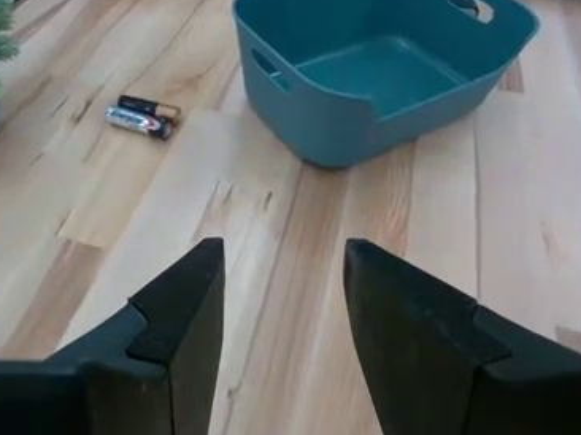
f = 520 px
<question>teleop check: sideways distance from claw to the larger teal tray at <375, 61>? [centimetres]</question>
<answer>11.2 cm right.</answer>
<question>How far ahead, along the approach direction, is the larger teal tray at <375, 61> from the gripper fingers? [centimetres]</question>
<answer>36.8 cm.</answer>
